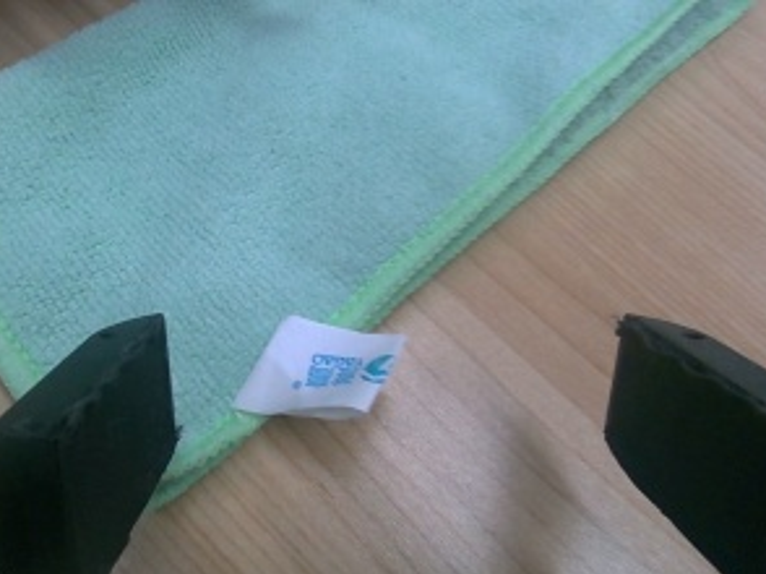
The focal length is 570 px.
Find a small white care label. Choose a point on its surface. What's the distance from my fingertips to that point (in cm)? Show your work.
Where the fingertips would meet: at (385, 345), depth ≈ 11.2 cm
Small white care label: at (319, 371), depth ≈ 11.3 cm
Ahead = object depth - fingertip depth = 11.3 - 11.2 = 0.1 cm
Right of the fingertips ≈ -1.3 cm
Down from the fingertips ≈ 0.5 cm
Distance = sqrt(ahead^2 + right^2 + down^2) = sqrt(0.1^2 + (-1.3)^2 + 0.5^2) = 1.4 cm
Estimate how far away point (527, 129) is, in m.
0.146
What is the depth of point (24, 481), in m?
0.061
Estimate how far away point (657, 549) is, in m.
0.112
